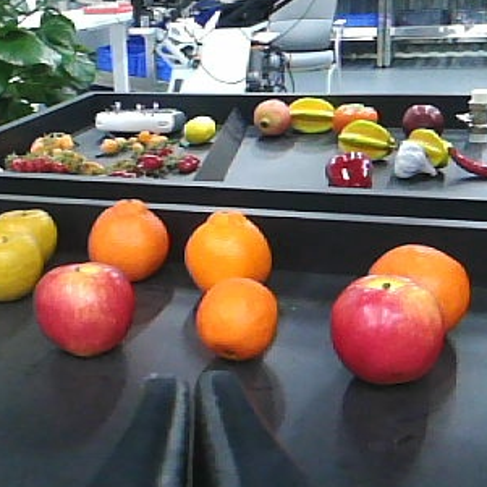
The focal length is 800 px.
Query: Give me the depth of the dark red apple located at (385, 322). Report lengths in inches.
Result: Approximately 26.0 inches.
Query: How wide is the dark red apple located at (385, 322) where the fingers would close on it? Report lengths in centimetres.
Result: Around 9.3 centimetres, I'd say.
